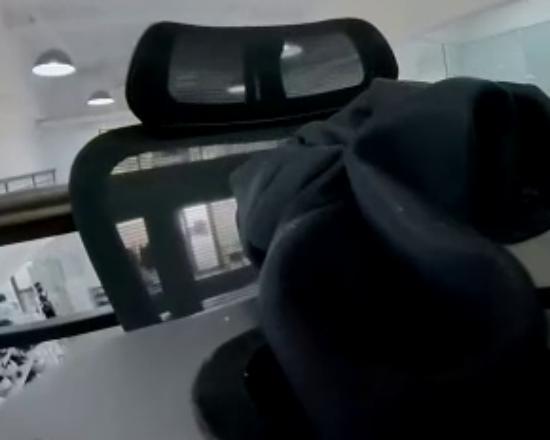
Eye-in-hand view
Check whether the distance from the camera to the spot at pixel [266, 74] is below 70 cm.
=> Yep
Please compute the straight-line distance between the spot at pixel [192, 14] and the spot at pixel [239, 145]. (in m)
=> That's roughly 4.867 m.
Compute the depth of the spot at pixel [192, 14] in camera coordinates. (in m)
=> Around 3.927 m.
